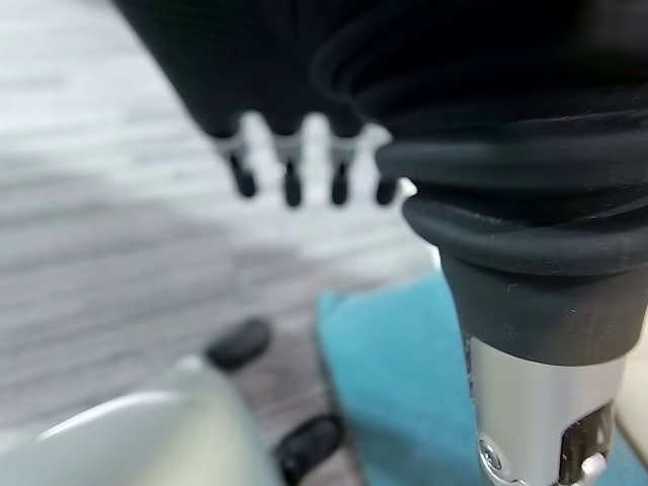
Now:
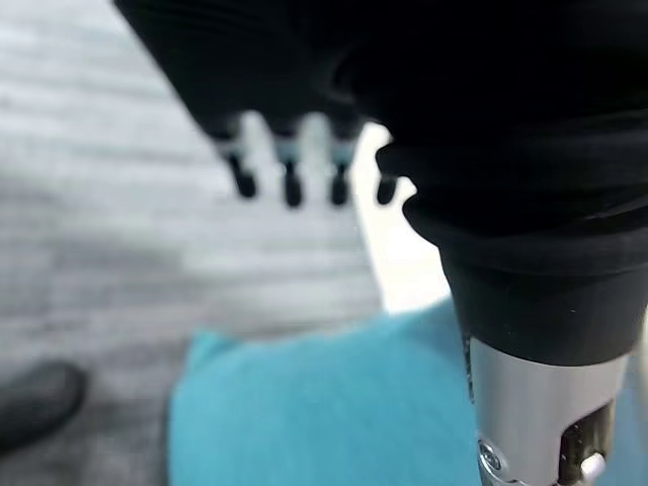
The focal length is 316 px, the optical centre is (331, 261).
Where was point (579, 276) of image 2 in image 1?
on the gripper
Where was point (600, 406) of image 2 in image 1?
on the gripper
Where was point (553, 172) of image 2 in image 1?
on the gripper
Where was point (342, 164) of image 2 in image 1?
on the gripper
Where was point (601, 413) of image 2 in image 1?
on the gripper
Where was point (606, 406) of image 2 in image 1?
on the gripper
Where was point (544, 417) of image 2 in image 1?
on the gripper
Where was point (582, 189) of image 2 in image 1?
on the gripper
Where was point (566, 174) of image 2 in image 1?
on the gripper
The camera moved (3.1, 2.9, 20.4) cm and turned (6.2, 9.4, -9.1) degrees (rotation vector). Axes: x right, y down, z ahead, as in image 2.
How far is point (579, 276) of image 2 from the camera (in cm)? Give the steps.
Match in image 1: it moves with the camera, so can't triangulate
Estimated depth: about 7.2 cm
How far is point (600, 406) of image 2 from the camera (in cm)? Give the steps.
Match in image 1: it moves with the camera, so can't triangulate
Estimated depth: about 10.1 cm
